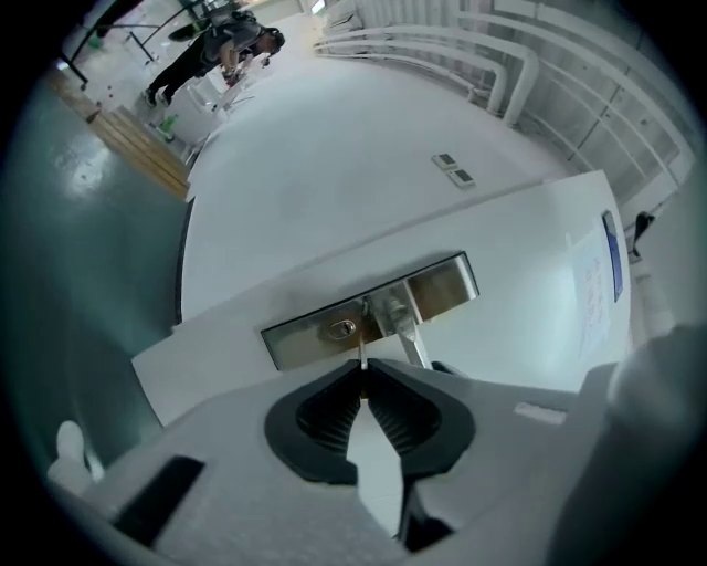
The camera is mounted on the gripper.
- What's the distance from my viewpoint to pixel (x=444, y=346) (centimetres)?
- 22.0 centimetres.
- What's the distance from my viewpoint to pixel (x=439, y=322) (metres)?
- 0.222 metres.
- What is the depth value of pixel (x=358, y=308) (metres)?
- 0.215 metres.
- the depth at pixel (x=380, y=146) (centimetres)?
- 63.4 centimetres.
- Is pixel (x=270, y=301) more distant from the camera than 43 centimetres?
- Nope.
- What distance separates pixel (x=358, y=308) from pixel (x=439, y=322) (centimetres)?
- 11.9 centimetres.
